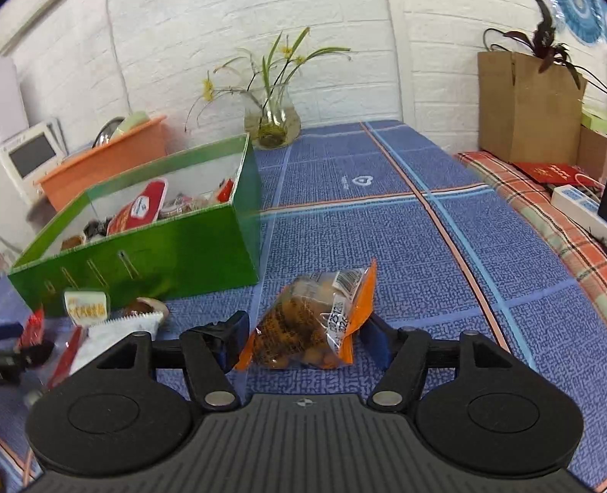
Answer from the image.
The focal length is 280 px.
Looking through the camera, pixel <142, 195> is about 26.2 cm away.
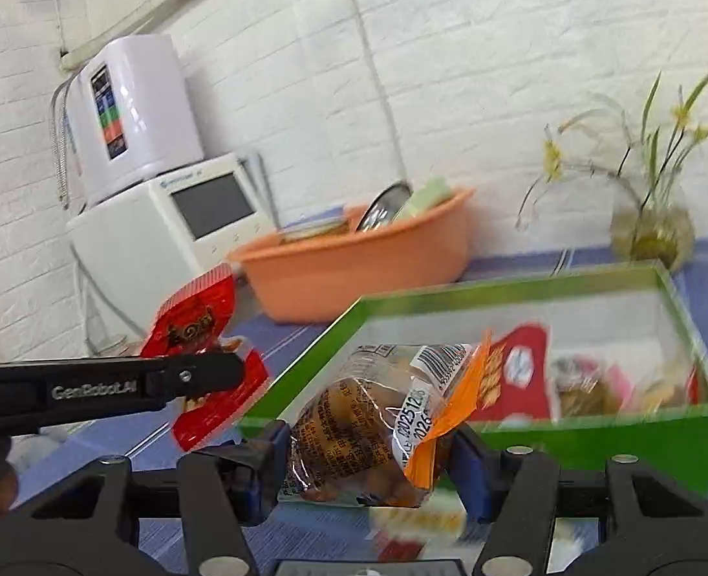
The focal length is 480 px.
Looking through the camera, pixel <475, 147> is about 69.5 cm away.
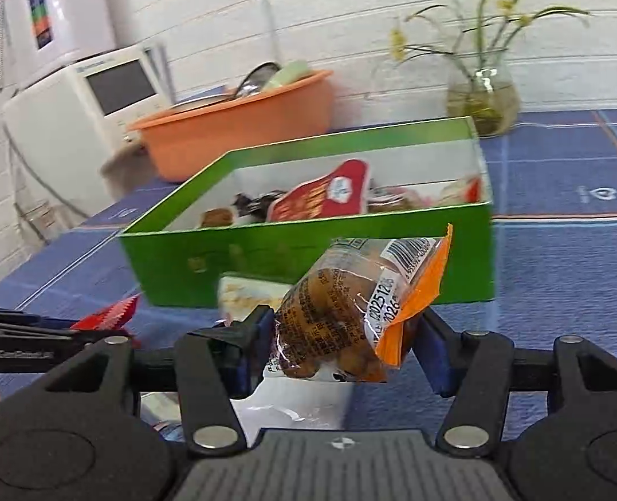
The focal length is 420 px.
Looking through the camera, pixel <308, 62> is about 74.4 cm away.
